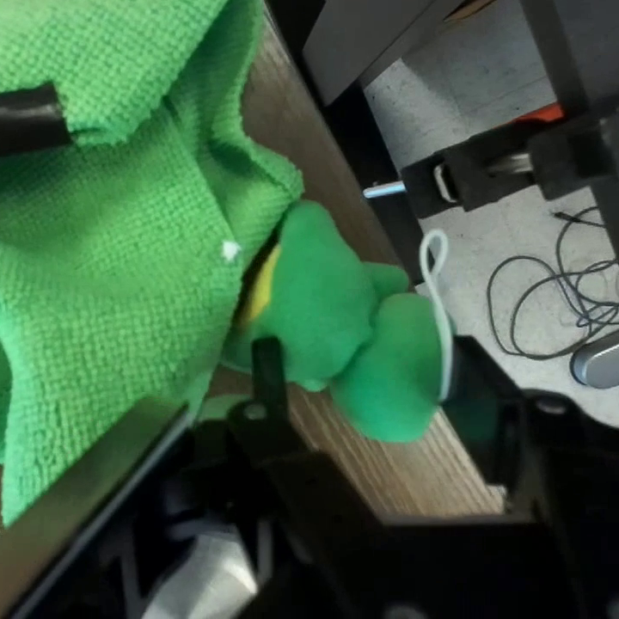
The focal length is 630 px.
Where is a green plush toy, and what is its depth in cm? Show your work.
Position in the image: (334, 303)
Endpoints: (255, 275), (445, 374)
Apparent span = √((445 − 255)² + (374 − 275)²) = 214 px
Real span ≈ 5.9 cm
Distance from the camera = focal length × real span / apparent span = 630 × 5.9 / 214 = 17.4 cm
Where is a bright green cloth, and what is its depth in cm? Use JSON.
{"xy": [21, 280], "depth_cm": 16.6}
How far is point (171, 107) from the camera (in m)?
0.180
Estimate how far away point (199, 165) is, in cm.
18.5
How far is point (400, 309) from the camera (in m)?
0.178
